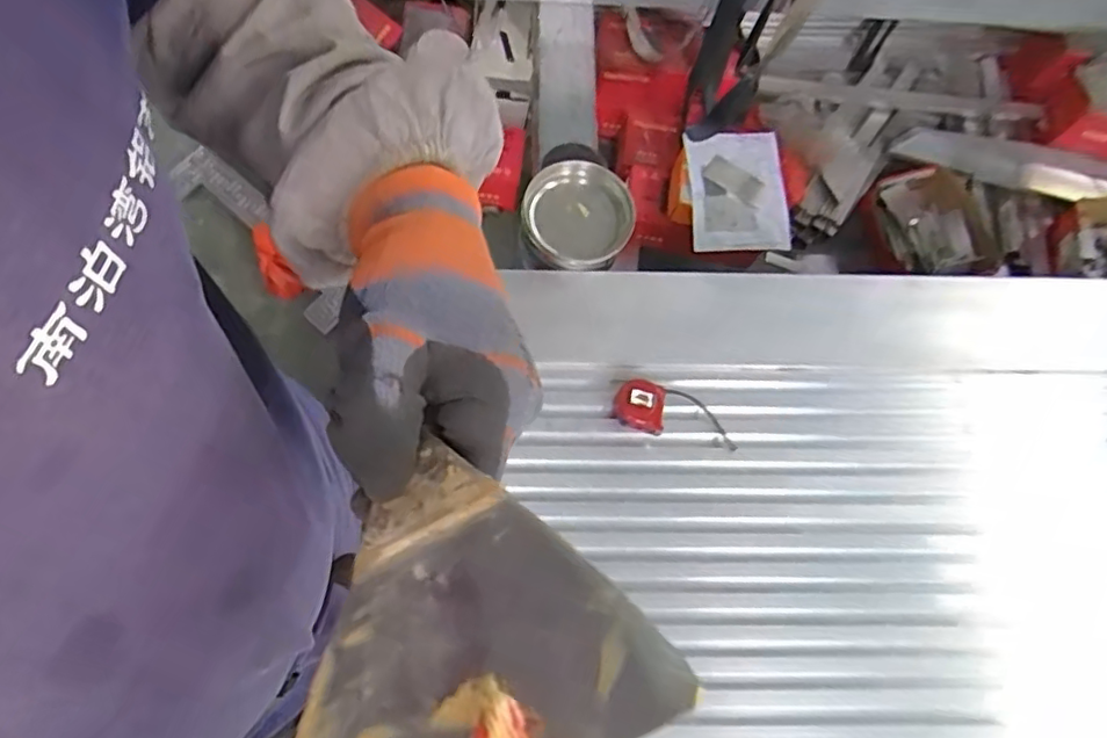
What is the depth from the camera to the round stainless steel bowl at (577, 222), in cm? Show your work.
Edges: (519, 215), (636, 215)
Physical size parallel to the image plane ≈ 16.4 cm
Apparent size = 636 - 519 = 117 px
Focal length ≈ 670 px
Depth = focal length × physical size / apparent size = 670 × 16.4 / 117 = 93.9 cm
